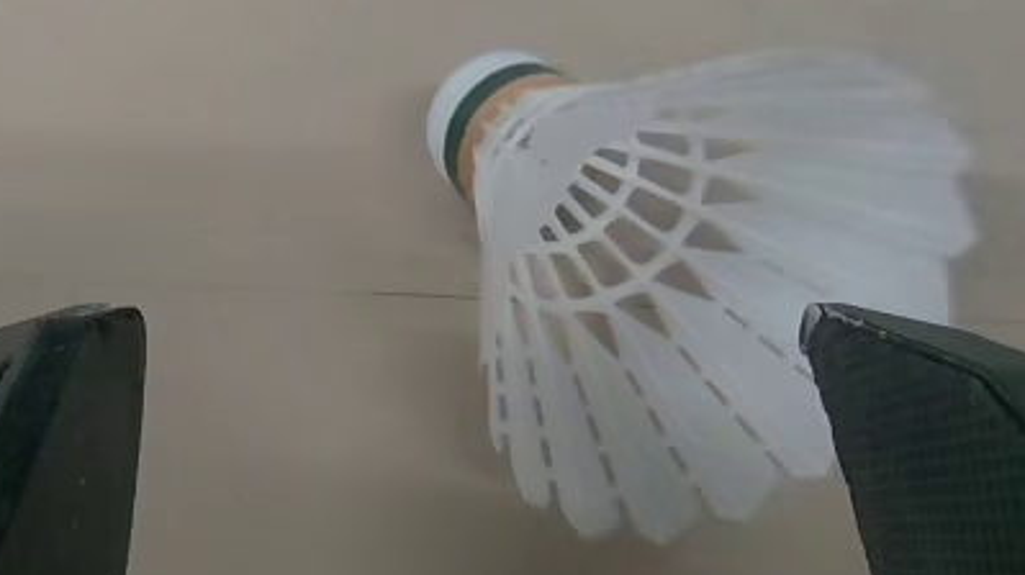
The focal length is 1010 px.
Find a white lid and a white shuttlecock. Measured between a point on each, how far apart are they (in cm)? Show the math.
White lid: pixel (455, 88), depth ≈ 17.0 cm
White shuttlecock: pixel (666, 216), depth ≈ 15.0 cm
Offset across the image ≈ 3.7 cm
Depth offset = 17.0 - 15.0 = 2.0 cm
Total distance = sqrt(offset across the image^2 + depth offset^2) = sqrt(3.7^2 + 2.0^2) = 4.2 cm
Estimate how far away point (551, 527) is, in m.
0.12
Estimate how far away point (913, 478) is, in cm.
8.2
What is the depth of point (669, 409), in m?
0.13
